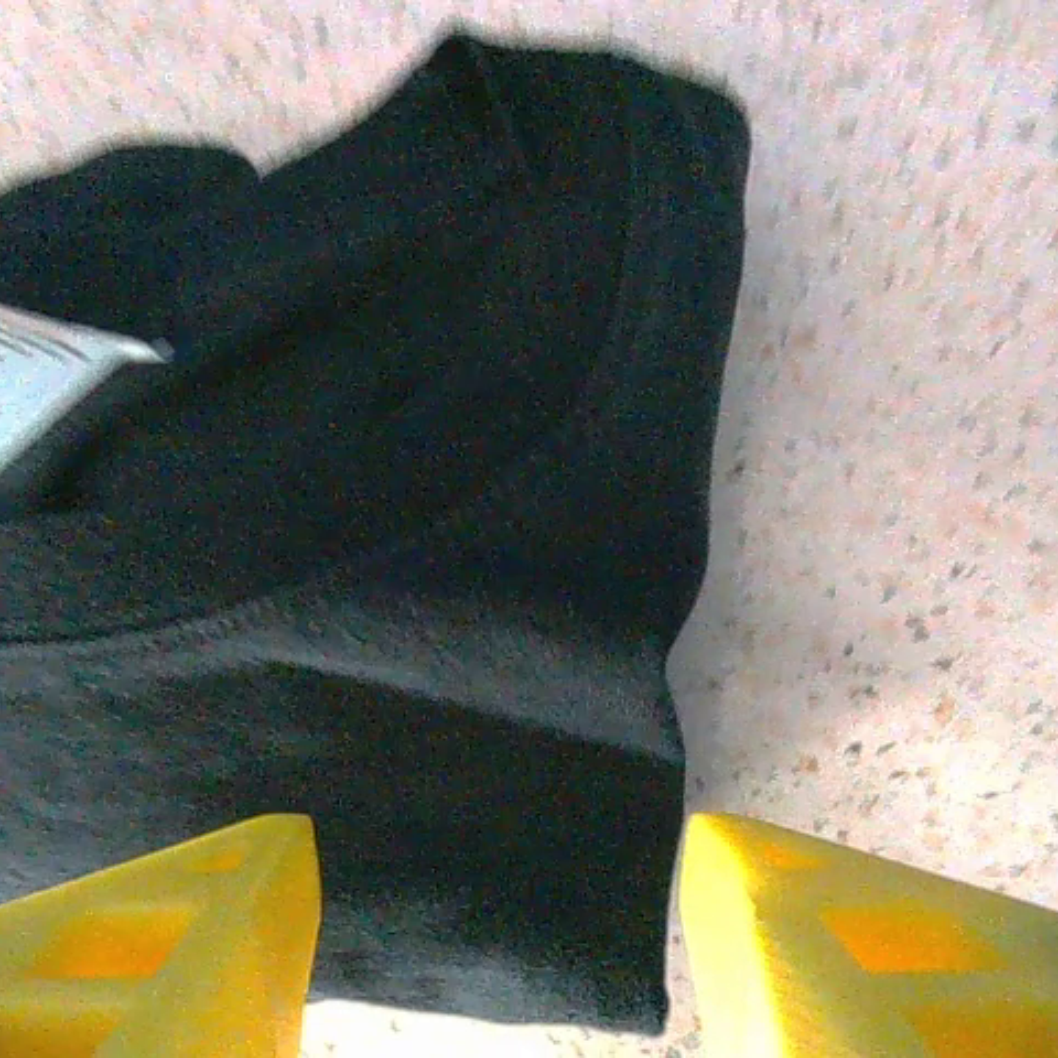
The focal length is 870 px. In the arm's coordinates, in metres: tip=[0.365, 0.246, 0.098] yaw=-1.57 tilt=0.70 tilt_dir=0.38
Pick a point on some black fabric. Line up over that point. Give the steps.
Black fabric: pixel (358, 563)
Spot straight below the gripper: (602, 795)
Offset right in the image ≈ -0.033 m
Offset up in the image ≈ 0.039 m
Image right, in the arm's axes = (cos(yaw), sin(yaw)) = (cos(-1.57), sin(-1.57)) = (0.001, -1.000)
Image up, in the arm's axes = (-sin(yaw), cos(yaw)) = (1.000, 0.001)
Move = offset right · image right + offset up · image up = -0.033 · (0.001, -1.000) + 0.039 · (1.000, 0.001) = (0.039, 0.033) m
New position = tip + move = (0.365, 0.246) + (0.039, 0.033) = (0.404, 0.279) m
Distance to move = √(0.039² + 0.033²) = 0.051 m
Already lined up (within 0.02 m)? 0.051 ≥ 0.02, so no
